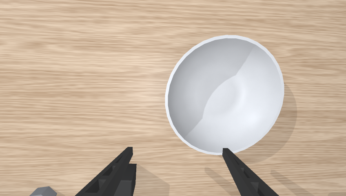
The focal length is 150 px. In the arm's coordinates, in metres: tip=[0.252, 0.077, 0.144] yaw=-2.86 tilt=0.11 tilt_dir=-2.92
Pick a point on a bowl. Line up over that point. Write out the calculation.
Bowl: pixel (224, 94)
Going straight down, the gripper lands at: (171, 123)
Offset right in the image ~ 0.067 m
Offset up in the image ~ 0.038 m
Image right, in the arm's axes = (cos(yaw), sin(yaw)) = (cos(-2.86), sin(-2.86)) = (-0.961, -0.278)
Image up, in the arm's axes = (-sin(yaw), cos(yaw)) = (0.278, -0.961)
Move = offset right * image right + offset up * image up = 0.067 * (-0.961, -0.278) + 0.038 * (0.278, -0.961) = (-0.054, -0.055) m
New position = tip + move = (0.252, 0.077) + (-0.054, -0.055) = (0.198, 0.022) m
Length of the move = sqrt((-0.054)**2 + (-0.055)**2) = 0.077 m
Lined up before moving (within 0.02 m)? 0.077 >= 0.02, so no
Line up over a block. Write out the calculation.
Block: pixel (127, 181)
Going straight down, the gripper lands at: (171, 123)
Offset right in the image ~ -0.054 m
Offset up in the image ~ -0.057 m
Image right, in the arm's axes = (cos(yaw), sin(yaw)) = (cos(-2.86), sin(-2.86)) = (-0.961, -0.278)
Image up, in the arm's axes = (-sin(yaw), cos(yaw)) = (0.278, -0.961)
Move = offset right * image right + offset up * image up = -0.054 * (-0.961, -0.278) + (-0.057) * (0.278, -0.961) = (0.036, 0.070) m
New position = tip + move = (0.252, 0.077) + (0.036, 0.070) = (0.288, 0.147) m
Length of the move = sqrt(0.036**2 + 0.070**2) = 0.079 m
Lined up before moving (within 0.02 m)? 0.079 >= 0.02, so no
